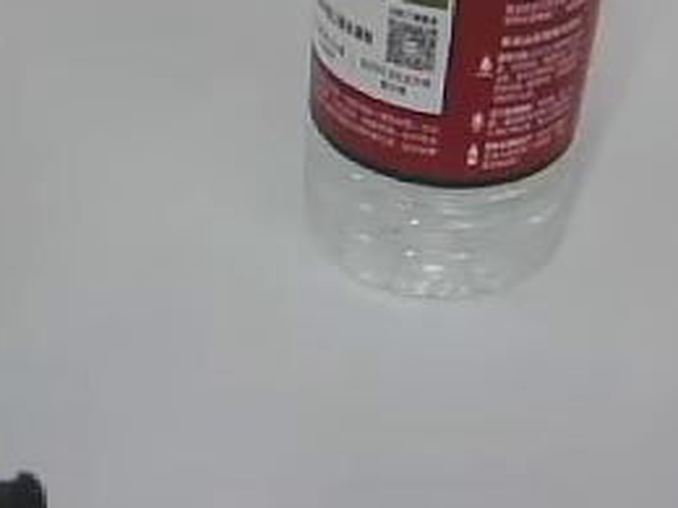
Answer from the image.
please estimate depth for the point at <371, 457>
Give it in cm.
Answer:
26.0 cm.
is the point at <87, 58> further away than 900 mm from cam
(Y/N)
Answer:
N.
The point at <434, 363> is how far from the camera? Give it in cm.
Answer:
28.0 cm.
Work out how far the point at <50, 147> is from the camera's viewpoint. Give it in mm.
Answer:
335 mm.
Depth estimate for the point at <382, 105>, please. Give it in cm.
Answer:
26.6 cm.
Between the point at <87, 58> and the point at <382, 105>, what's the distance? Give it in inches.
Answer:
5.2 in.
